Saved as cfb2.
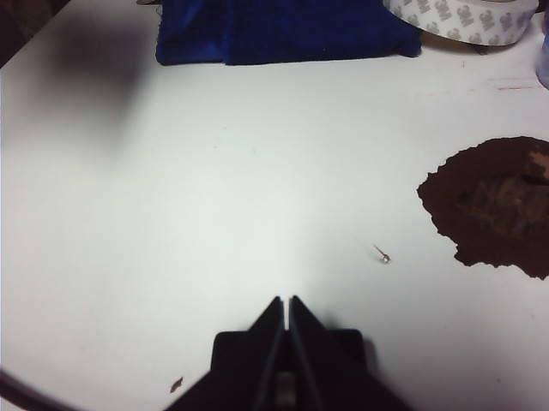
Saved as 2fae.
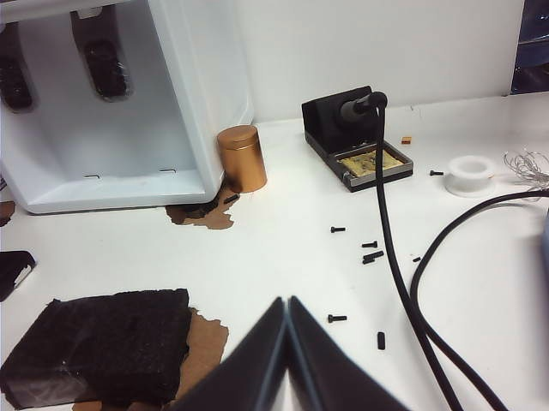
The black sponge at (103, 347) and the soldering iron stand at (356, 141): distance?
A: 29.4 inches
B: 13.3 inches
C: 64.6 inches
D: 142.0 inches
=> B
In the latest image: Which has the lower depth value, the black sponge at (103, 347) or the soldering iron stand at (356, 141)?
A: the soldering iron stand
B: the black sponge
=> B
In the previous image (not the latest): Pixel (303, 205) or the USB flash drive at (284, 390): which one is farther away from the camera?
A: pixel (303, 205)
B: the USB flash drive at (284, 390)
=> A
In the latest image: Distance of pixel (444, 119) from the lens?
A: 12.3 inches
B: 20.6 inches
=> B
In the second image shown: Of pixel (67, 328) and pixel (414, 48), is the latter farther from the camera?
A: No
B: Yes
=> B
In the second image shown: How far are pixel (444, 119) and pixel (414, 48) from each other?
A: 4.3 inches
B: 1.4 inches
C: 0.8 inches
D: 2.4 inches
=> A
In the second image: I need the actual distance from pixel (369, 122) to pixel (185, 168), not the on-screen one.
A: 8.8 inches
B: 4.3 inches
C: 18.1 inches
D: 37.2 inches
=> A
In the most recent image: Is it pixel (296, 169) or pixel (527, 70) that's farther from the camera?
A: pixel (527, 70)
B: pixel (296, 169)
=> A
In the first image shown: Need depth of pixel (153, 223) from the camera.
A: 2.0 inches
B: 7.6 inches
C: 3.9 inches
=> B
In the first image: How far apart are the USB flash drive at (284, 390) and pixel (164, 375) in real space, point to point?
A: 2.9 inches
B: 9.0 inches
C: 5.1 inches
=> A
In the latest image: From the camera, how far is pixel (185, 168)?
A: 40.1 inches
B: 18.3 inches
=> B
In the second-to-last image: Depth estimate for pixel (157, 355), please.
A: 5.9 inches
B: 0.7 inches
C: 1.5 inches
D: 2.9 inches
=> A
